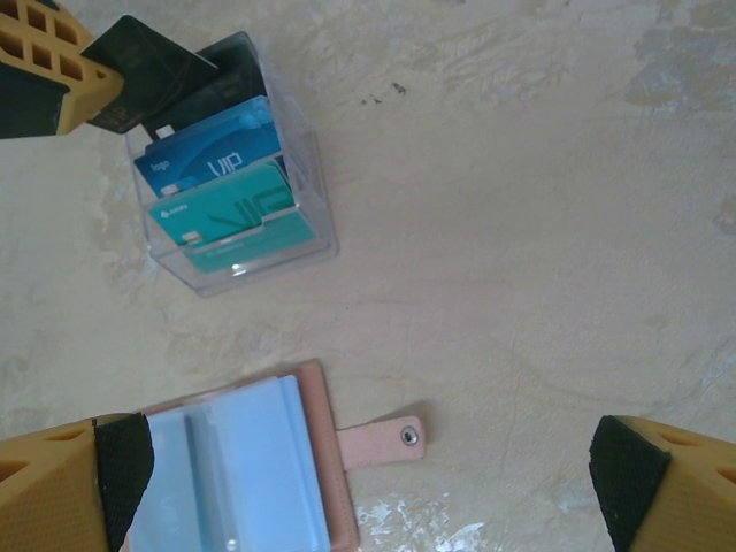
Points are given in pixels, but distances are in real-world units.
What's the as-the-crow-flies distance from the spot at pixel column 268, row 150 to the spot at pixel column 353, row 97?
About 3.1 inches.
What's the as-the-crow-flies distance from the spot at pixel column 470, row 427 to the spot at pixel column 446, row 297?
About 2.8 inches.
What's the as-the-crow-flies distance from the spot at pixel column 449, row 365 to the spot at pixel column 315, row 276?
About 3.9 inches.
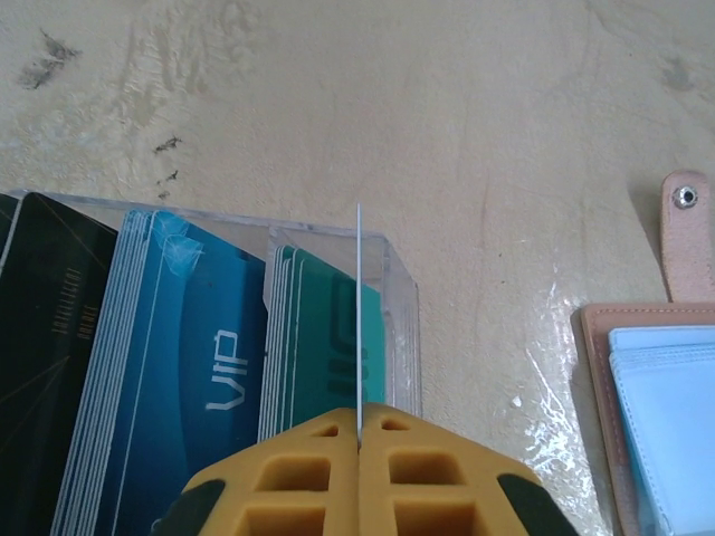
What's the as-the-crow-flies distance from the spot at pixel column 431, row 35 to the spot at pixel column 559, row 390?
About 7.1 inches.
What's the as-the-crow-flies distance from the spot at pixel column 558, row 246 to the spot at pixel column 464, row 287?
About 1.8 inches.
What's the as-the-crow-flies distance from the spot at pixel column 131, row 493 to the spot at pixel column 234, row 193?
About 4.8 inches.
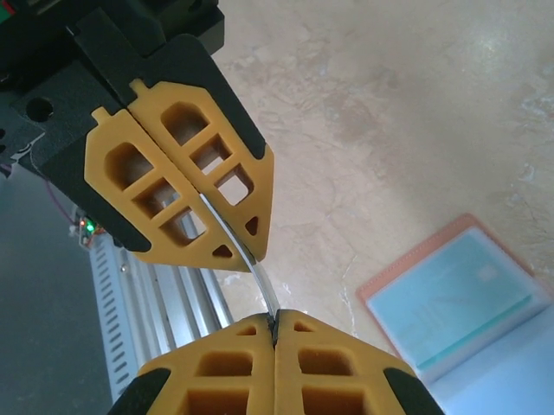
What's the as-the-crow-flies distance from the spot at pixel column 359, row 35 to the spot at pixel column 13, row 101?
About 14.2 inches.
What's the as-the-crow-flies distance from the spot at pixel column 501, row 325 to the spot at pixel column 242, row 171?
About 8.0 inches.
What's the as-the-crow-flies distance from the spot at pixel column 432, row 306 to the spot at pixel column 183, row 156?
About 8.3 inches.
